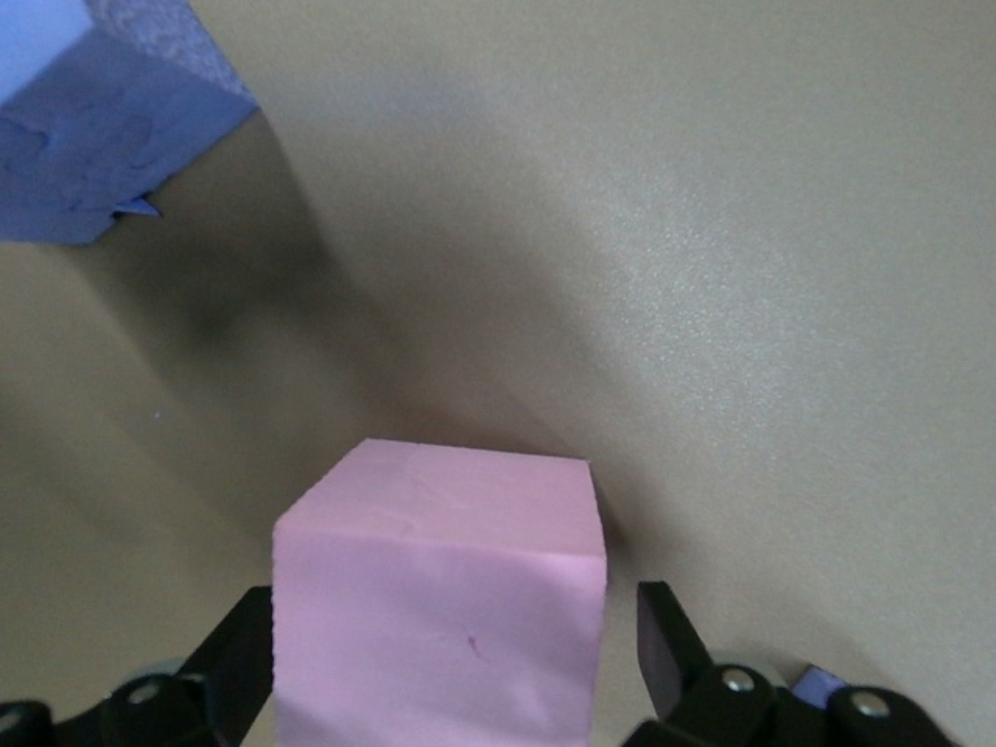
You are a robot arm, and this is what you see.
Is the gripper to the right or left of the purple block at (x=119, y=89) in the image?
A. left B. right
B. right
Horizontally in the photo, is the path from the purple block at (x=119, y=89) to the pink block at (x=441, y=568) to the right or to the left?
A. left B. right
B. right
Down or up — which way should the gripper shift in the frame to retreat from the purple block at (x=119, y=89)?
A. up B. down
B. down
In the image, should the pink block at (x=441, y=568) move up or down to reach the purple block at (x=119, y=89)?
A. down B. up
B. up
